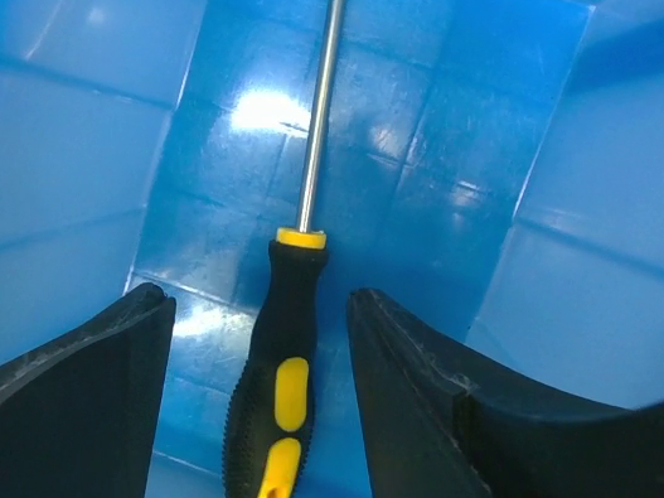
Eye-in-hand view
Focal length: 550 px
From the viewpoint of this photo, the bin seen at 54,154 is one hundred nineteen millimetres away.
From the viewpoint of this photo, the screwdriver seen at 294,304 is one hundred seventy-eight millimetres away.
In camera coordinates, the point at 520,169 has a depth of one hundred ninety-three millimetres.
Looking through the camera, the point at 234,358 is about two hundred four millimetres away.
